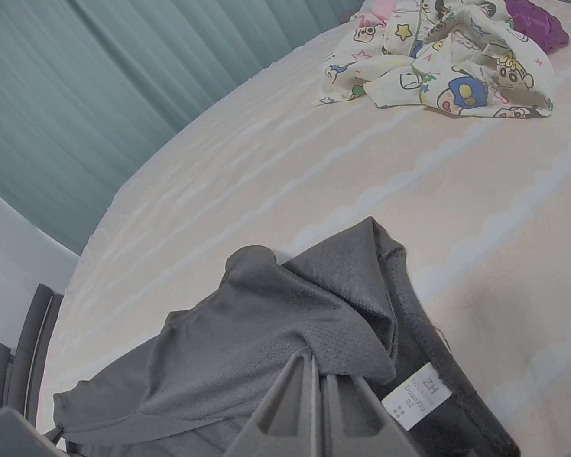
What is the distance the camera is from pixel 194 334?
16.3cm

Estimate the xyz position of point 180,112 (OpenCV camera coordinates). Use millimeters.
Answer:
(-693, -746, 1310)

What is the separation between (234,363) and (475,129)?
0.257 meters

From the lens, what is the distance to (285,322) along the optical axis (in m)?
0.126

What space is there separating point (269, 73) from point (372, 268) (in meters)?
0.941

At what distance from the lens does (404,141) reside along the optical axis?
0.593ft

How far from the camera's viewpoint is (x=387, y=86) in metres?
0.209

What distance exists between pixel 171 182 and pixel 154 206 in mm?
71

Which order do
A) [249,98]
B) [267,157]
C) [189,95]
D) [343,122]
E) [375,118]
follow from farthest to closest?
[189,95]
[249,98]
[267,157]
[343,122]
[375,118]

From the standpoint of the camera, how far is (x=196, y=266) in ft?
0.799

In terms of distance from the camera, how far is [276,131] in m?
0.340

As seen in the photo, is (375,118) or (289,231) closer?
(289,231)

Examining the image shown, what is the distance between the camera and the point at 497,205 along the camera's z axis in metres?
0.106

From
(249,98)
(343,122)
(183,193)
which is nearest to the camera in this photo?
(343,122)

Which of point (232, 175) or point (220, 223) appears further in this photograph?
point (232, 175)

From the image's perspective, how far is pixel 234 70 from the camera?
1.202 m

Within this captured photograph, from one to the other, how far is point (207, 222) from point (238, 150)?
0.510 ft

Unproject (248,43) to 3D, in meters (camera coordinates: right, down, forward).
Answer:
(-0.247, -1.085, 1.106)

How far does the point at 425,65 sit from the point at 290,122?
20.8 cm

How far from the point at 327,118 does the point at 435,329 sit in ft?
0.901

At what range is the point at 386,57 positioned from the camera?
0.211 metres

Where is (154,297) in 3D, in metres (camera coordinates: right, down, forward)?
(-0.167, 0.085, 0.259)

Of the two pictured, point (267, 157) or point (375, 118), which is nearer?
point (375, 118)
